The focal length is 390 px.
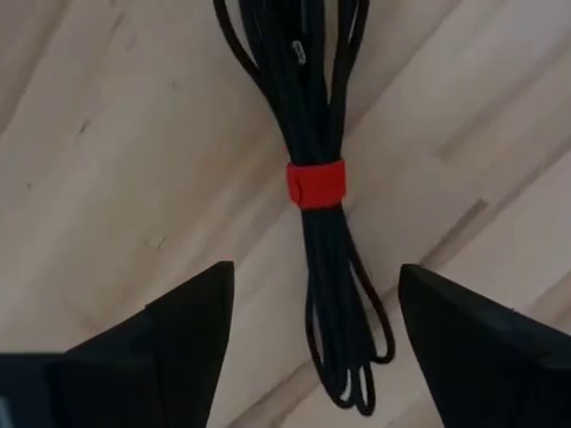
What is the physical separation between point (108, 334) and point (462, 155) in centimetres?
13.6

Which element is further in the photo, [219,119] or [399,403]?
[399,403]

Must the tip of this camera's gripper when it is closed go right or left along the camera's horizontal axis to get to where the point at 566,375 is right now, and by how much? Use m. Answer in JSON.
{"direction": "right", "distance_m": 0.029}

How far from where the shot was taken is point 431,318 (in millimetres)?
88

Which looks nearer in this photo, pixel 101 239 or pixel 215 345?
pixel 215 345

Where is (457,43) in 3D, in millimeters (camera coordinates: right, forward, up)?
(61, 136, 61)

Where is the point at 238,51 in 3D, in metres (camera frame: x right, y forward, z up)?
(-0.016, 0.129, 0.054)

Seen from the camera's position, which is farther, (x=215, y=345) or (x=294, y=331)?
(x=294, y=331)

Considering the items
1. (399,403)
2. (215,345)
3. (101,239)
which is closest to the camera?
(215,345)

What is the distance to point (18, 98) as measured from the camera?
0.476 ft

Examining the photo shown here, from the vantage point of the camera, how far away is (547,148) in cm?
14.7

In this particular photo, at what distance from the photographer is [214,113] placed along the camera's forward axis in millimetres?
145

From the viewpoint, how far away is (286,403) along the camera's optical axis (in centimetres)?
18.5

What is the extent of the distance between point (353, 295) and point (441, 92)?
3.24 inches

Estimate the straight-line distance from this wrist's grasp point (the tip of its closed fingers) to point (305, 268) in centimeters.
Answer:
5.5

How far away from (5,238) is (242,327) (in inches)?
4.24

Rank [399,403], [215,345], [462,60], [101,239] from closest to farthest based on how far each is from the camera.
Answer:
1. [215,345]
2. [462,60]
3. [101,239]
4. [399,403]

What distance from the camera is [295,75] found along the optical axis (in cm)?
11.8

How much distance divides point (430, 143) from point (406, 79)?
26 millimetres

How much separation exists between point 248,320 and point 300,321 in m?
0.02

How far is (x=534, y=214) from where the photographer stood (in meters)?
0.15

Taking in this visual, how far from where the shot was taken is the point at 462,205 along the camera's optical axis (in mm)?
154

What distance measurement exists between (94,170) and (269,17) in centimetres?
9.1

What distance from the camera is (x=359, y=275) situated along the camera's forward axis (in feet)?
0.52

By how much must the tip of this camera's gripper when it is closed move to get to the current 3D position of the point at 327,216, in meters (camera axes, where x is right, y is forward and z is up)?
(0.003, 0.022, 0.019)

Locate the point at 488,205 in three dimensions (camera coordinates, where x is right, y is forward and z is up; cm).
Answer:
(8.2, 15.4, 0.4)

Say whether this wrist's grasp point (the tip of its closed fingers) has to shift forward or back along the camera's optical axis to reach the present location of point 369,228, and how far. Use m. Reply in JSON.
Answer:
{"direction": "forward", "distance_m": 0.049}
